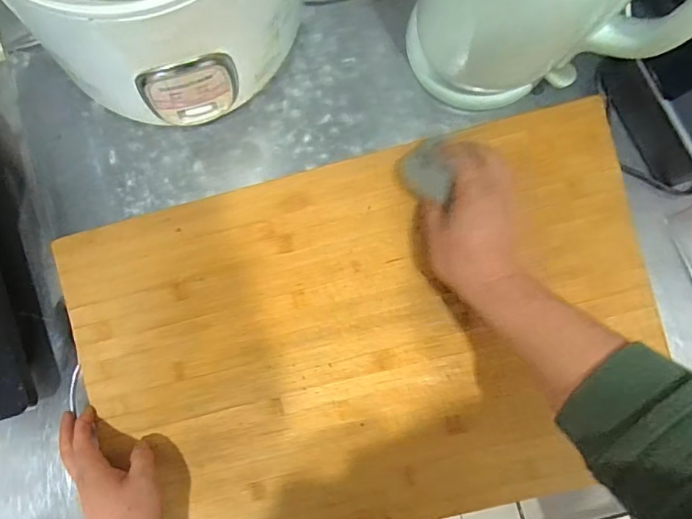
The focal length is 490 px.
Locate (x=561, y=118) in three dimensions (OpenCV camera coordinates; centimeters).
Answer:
(20.7, -13.5, 55.8)

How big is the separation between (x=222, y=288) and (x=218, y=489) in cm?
20.7

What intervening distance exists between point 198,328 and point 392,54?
35.0 cm

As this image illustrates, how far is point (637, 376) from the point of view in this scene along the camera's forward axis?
36.6 cm

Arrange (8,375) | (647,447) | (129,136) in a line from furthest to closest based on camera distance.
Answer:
(129,136) → (8,375) → (647,447)

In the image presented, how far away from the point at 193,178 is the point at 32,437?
336mm

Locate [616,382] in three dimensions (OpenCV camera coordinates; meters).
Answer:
(0.183, 0.087, 0.369)

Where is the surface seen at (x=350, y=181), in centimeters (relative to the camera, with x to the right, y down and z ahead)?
(0.0, -7.6, 52.4)

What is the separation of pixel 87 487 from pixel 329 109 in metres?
0.44

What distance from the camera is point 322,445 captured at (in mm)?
479

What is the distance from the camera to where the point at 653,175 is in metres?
0.57

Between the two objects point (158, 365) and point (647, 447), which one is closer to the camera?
point (647, 447)

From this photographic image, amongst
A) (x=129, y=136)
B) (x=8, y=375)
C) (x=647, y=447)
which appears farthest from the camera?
(x=129, y=136)

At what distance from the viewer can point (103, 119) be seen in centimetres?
51.2

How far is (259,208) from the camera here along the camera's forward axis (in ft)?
1.66

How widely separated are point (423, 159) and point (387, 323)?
0.520 feet

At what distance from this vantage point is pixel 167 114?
45.5cm

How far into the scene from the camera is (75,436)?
0.42 meters

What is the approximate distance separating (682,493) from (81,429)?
47.1 centimetres

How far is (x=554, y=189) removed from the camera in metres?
0.54

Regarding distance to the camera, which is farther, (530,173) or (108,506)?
(530,173)

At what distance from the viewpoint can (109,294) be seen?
0.47 meters
